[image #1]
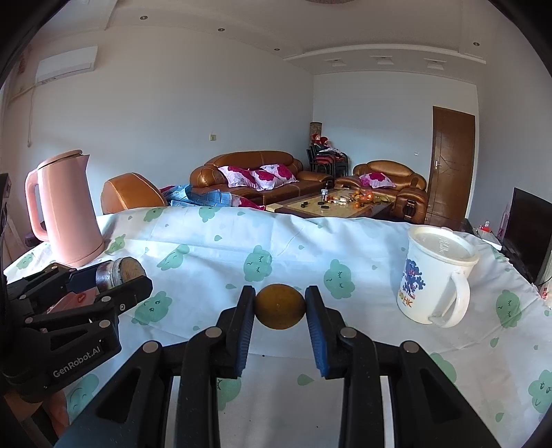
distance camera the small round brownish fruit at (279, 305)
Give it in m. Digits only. 0.11
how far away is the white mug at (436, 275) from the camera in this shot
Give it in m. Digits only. 0.17
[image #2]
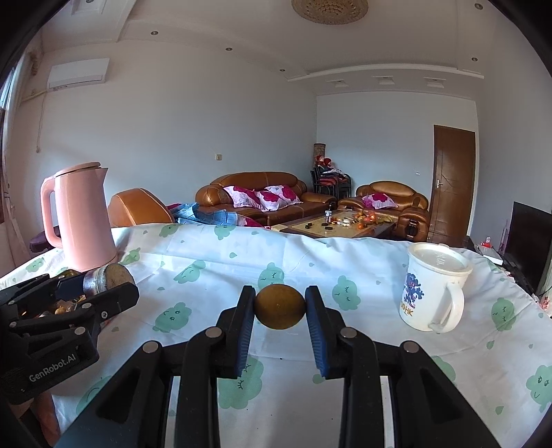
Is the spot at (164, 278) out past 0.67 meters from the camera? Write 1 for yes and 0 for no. 0
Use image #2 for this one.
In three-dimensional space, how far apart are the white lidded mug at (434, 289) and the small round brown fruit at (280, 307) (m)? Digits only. 0.20
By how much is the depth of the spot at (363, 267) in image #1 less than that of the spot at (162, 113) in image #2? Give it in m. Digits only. 1.71
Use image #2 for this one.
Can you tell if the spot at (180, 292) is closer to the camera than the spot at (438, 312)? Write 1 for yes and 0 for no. 0
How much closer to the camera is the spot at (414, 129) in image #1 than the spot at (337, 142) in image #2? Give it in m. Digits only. 1.16
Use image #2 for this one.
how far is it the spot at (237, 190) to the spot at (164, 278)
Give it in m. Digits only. 2.31
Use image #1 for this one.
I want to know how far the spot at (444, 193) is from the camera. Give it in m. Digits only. 2.96
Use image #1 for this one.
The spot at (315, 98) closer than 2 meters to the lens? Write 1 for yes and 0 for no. 0
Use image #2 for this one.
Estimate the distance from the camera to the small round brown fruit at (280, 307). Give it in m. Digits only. 0.11
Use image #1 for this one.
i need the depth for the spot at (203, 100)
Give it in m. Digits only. 2.33
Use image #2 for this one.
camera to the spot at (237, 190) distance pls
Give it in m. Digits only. 2.53
